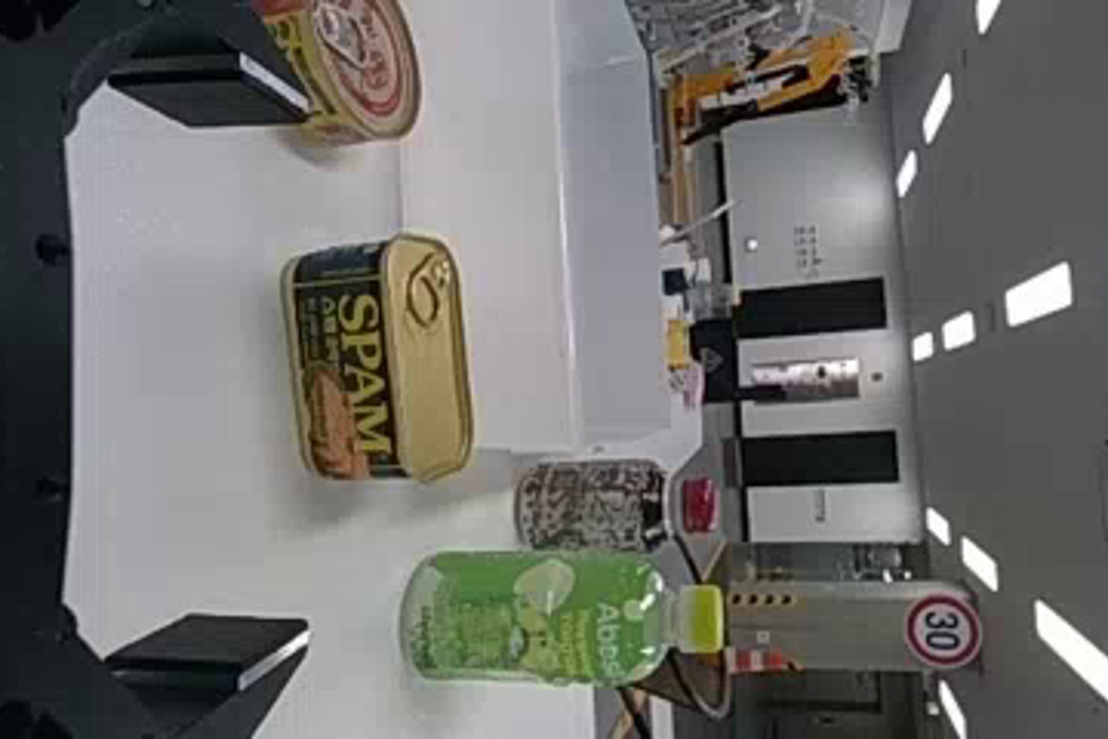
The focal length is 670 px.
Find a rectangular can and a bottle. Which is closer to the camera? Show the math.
Rectangular can: pixel (370, 297), depth: about 26.1 cm
Bottle: pixel (533, 617), depth: about 31.6 cm
Comparison: 26.1 < 31.6
Closer: rectangular can
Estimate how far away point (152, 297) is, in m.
0.214
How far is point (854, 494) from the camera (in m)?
9.151
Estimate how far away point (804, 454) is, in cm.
916.4
